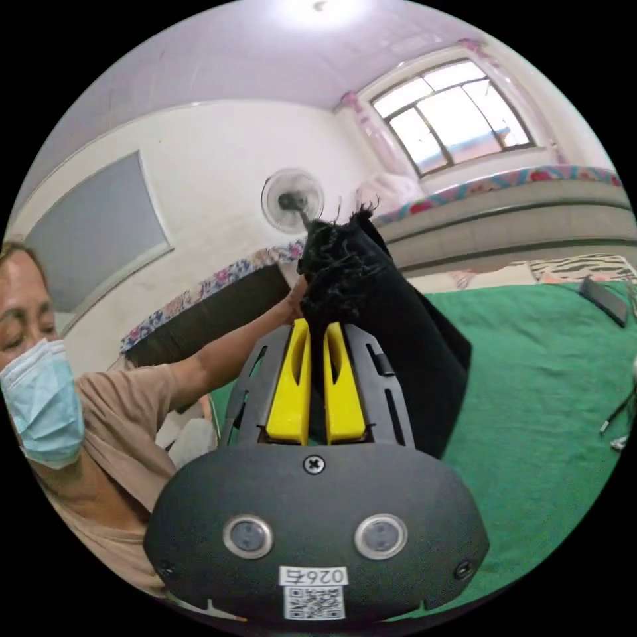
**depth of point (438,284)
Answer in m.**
Its depth is about 0.695 m.

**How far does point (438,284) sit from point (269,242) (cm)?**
roughly 149.5 cm

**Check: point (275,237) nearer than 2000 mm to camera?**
yes

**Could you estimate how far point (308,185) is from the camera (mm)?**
The depth is 1141 mm.

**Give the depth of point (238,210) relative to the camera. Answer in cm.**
It's 146.6 cm away.

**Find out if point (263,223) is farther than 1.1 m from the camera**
yes

